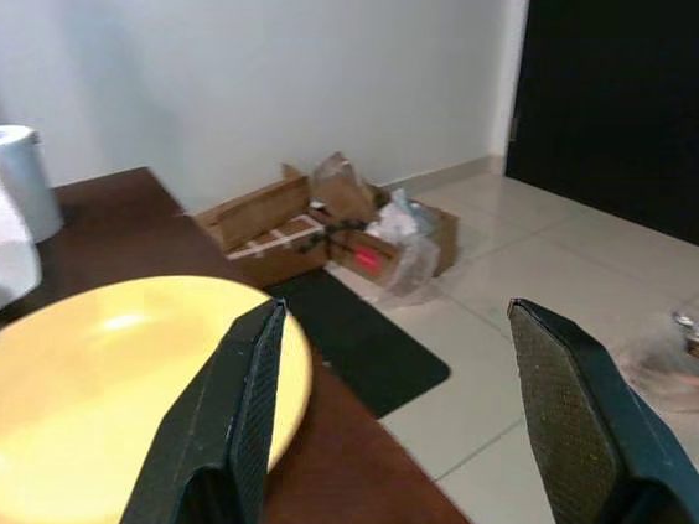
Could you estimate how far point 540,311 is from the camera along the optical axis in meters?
0.10

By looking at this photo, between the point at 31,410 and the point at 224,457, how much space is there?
0.25 m

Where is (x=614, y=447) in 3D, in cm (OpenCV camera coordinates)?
(3.5, 2.5, 6.7)

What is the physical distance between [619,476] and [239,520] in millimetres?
51

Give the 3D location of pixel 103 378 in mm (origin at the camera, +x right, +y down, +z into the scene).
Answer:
(-137, 65, 278)

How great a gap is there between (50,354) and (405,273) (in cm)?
118.2

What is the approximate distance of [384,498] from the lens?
0.21 meters

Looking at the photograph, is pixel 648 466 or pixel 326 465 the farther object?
pixel 326 465

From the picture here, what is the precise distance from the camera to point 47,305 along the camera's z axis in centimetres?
35.8

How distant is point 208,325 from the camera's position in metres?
0.31

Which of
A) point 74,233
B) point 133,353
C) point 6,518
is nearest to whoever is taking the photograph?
point 6,518

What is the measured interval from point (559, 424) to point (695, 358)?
124.5cm

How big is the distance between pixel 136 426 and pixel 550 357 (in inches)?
8.70

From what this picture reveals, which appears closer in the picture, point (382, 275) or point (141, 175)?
point (141, 175)

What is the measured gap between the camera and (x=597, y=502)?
0.07 meters

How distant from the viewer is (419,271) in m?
1.44

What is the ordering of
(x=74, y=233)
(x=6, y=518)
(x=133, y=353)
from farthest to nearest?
(x=74, y=233) → (x=133, y=353) → (x=6, y=518)

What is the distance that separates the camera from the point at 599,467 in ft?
0.23

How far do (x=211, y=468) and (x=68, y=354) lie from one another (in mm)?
272

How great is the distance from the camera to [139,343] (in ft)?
0.98

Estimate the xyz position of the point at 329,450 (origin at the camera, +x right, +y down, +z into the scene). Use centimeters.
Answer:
(-0.9, 8.5, 22.8)

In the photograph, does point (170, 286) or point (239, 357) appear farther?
point (170, 286)

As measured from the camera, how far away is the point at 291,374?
0.26m
